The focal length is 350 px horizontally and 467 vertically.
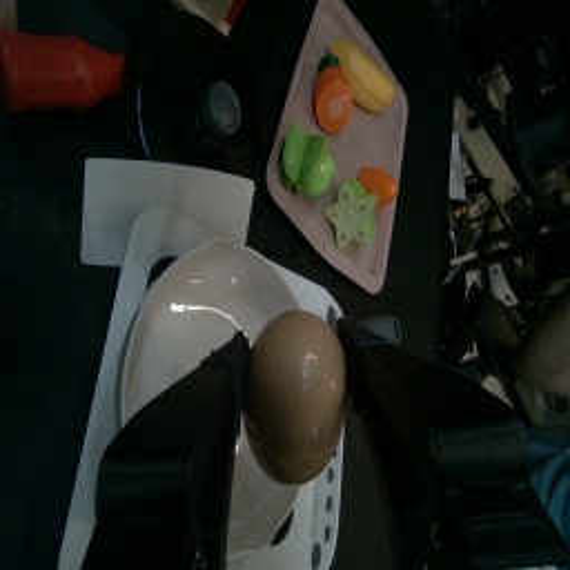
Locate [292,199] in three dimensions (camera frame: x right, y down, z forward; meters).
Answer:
(0.006, -0.060, 0.318)

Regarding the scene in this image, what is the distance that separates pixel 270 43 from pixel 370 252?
18.7 centimetres

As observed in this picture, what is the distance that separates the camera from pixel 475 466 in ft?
0.234

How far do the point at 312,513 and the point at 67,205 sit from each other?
220 millimetres

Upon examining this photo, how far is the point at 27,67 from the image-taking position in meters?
0.190

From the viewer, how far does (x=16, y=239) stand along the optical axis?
19.5 cm

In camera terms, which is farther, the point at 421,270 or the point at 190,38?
the point at 421,270

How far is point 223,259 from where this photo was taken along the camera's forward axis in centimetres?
20.3

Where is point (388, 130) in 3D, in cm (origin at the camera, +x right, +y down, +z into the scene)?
(12.7, -14.7, 43.2)

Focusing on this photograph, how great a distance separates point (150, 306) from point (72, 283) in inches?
2.61

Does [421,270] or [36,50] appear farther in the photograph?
[421,270]

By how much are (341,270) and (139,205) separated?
190 millimetres

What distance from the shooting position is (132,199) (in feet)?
0.713

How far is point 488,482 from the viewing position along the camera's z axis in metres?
0.072

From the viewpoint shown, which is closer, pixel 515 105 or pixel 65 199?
pixel 65 199

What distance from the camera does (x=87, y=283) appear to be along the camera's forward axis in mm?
211

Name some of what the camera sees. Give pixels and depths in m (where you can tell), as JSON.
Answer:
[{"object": "pink plate", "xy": [357, 246]}, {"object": "red ketchup bottle", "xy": [59, 74], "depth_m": 0.200}, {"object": "white pan", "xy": [192, 335], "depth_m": 0.199}, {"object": "brown egg", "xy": [297, 395]}]

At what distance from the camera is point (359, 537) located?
1.024 feet
